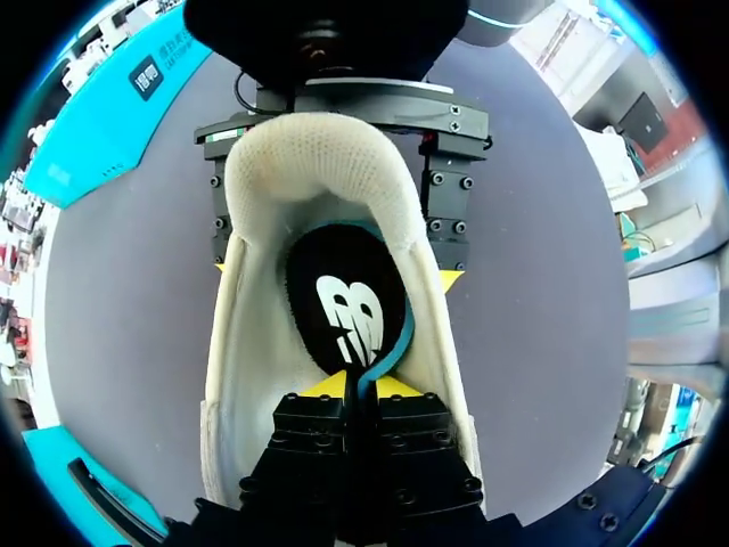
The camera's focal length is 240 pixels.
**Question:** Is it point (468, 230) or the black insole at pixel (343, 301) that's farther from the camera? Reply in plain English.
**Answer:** Point (468, 230) is the farther one.

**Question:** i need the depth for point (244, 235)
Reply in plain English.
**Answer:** Approximately 2.7 inches.

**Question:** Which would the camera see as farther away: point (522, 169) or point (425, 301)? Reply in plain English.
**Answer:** It would be point (522, 169).

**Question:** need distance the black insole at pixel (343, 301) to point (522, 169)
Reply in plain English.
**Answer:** My estimate is 8.8 inches.

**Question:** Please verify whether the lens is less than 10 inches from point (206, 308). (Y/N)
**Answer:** Y.

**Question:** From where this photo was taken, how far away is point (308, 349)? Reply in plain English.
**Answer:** Around 4.6 inches.

